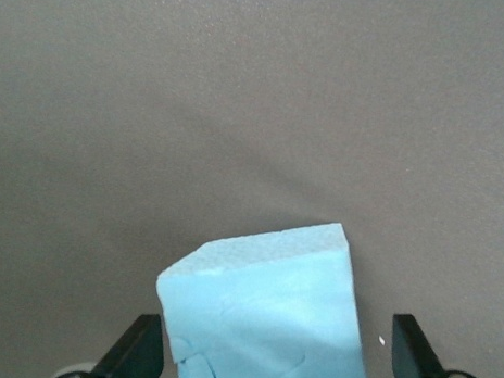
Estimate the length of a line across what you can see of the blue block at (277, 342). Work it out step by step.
Actual span ≈ 5.4 cm
Edges: (173, 358), (357, 331)
Span in the image = √((357 - 173)² + (358 - 331)²) = 186 px
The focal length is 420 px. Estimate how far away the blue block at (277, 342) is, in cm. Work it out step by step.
Distance from the camera = focal length · actual span / span in the image = 420 · 5.4 / 186 = 12.2 cm
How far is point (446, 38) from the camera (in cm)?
17.3
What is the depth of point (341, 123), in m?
0.176
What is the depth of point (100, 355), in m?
0.184
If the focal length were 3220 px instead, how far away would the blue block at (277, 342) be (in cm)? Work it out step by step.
Distance from the camera = focal length · actual span / span in the image = 3220 · 5.4 / 186 = 93.5 cm
